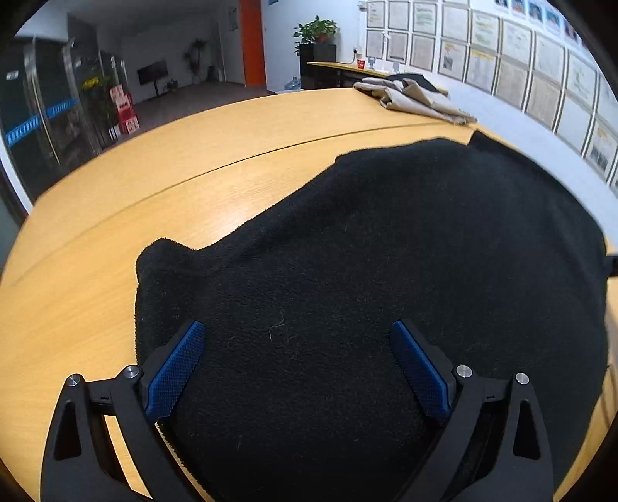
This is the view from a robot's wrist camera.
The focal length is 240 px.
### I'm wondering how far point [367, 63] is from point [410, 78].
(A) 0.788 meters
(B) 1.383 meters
(B)

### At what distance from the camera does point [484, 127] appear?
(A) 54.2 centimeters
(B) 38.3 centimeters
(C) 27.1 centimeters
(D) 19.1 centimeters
(A)

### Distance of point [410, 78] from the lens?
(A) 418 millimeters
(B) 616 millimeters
(B)

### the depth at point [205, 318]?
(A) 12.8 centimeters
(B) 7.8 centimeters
(A)

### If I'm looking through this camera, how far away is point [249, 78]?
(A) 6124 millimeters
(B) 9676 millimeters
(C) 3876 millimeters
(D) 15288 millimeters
(C)

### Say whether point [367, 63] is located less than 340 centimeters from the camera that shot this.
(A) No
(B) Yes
(B)

